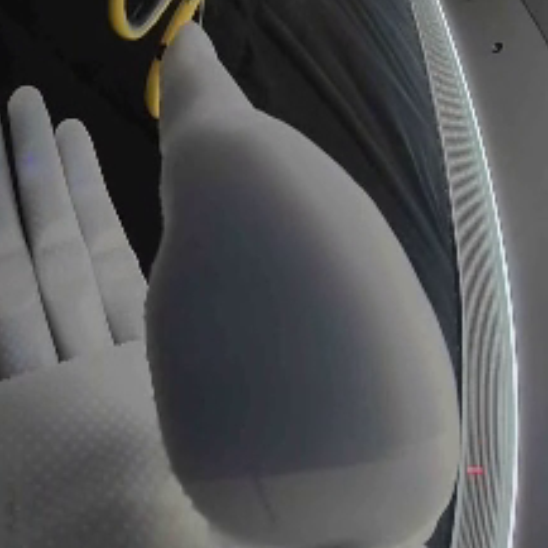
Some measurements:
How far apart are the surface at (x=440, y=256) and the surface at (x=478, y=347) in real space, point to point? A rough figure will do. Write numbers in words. thirty-five centimetres
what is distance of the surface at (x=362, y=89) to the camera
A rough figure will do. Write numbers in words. one hundred fourteen centimetres
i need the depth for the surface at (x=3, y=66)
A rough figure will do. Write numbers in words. thirty-three centimetres
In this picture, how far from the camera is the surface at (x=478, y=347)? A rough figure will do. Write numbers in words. one hundred thirty-five centimetres
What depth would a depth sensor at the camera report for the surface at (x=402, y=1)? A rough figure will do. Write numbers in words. two hundred one centimetres
